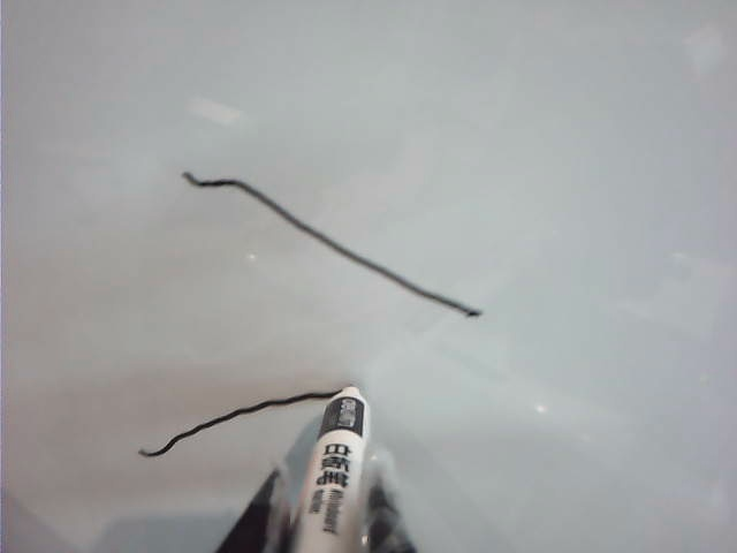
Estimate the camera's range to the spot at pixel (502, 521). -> 20.9 cm.
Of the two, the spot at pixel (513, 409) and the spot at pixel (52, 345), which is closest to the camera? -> The spot at pixel (513, 409).
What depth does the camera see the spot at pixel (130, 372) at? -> 25.5 cm.
